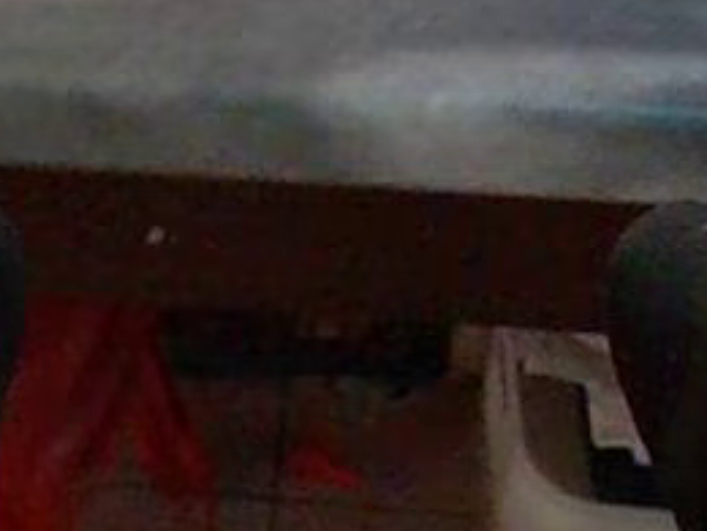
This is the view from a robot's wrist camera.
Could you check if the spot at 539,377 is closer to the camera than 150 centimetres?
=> Yep.
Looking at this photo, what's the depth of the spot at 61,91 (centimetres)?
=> Approx. 15.5 centimetres.
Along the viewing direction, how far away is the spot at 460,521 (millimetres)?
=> Approx. 906 millimetres.
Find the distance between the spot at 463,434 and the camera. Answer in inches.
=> Approx. 37.2 inches.
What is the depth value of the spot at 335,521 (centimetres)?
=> Approx. 89.5 centimetres.
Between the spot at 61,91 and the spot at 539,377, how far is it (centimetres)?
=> Approx. 61.3 centimetres.
